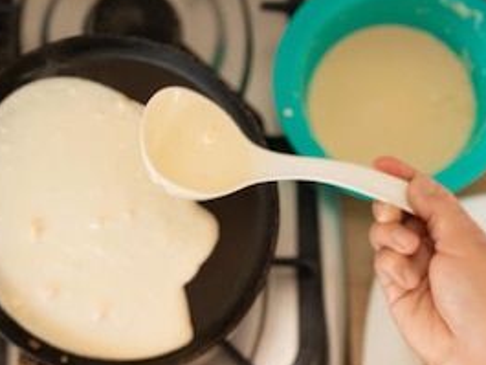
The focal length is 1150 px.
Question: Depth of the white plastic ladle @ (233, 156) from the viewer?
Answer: 76.3 centimetres

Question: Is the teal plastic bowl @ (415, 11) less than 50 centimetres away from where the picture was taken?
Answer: No

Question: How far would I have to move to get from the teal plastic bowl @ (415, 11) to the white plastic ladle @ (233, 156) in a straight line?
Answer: 21.7 centimetres

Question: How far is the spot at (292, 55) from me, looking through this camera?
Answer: 84.7 centimetres

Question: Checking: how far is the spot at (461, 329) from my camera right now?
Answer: 76.8 centimetres

